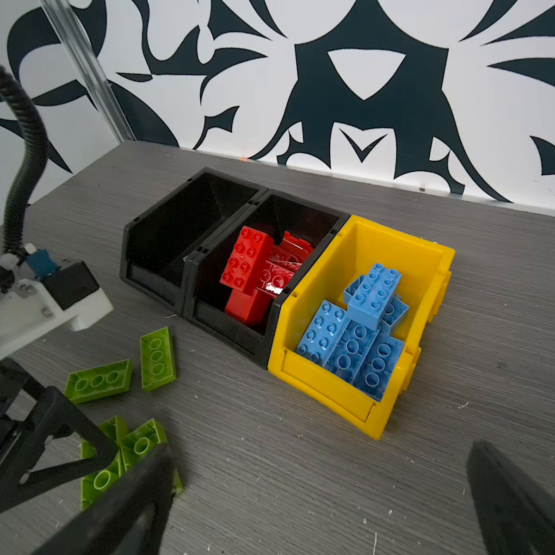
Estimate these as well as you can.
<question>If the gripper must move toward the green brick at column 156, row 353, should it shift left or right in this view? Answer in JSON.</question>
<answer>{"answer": "left"}</answer>
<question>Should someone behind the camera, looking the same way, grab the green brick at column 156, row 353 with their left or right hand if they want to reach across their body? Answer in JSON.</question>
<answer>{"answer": "right"}</answer>
